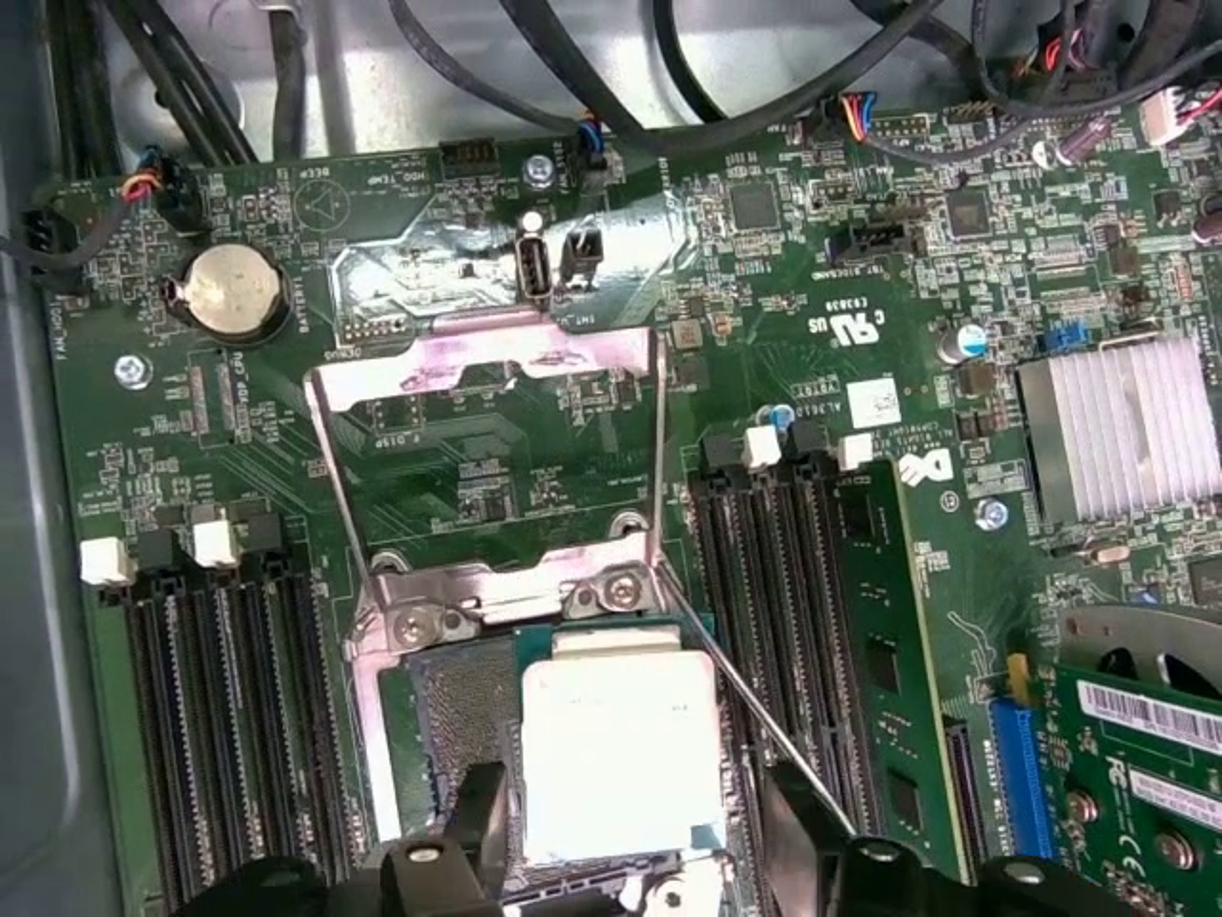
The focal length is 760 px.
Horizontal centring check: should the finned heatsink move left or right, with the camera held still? Left.
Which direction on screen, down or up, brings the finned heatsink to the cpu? Down.
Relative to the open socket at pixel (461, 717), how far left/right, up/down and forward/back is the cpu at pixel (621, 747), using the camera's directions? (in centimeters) Right by 3.5 cm / down by 0.6 cm / back by 0.1 cm.
